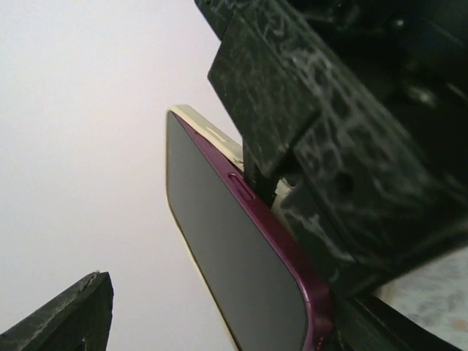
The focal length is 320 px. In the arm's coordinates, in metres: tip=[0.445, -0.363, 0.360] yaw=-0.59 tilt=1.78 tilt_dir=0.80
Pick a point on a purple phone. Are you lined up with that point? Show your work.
Purple phone: pixel (270, 294)
Going straight down, the gripper lands at: (267, 348)
Error right in the picture ≈ 0.011 m
Error up in the picture ≈ 0.003 m
Picture right, in the arm's axes = (cos(yaw), sin(yaw)) = (cos(-0.59), sin(-0.59)) = (0.831, -0.556)
Picture up, in the arm's axes = (-sin(yaw), cos(yaw)) = (0.556, 0.831)
Move = error right × picture right + error up × picture up = 0.011 × (0.831, -0.556) + 0.003 × (0.556, 0.831) = (0.011, -0.004) m
Goal = tip + move = (0.445, -0.363) + (0.011, -0.004) = (0.456, -0.367) m
Distance to move = √(0.011² + (-0.004)²) = 0.012 m
Lined up (within 0.02 m)? 0.012 < 0.02, so yes
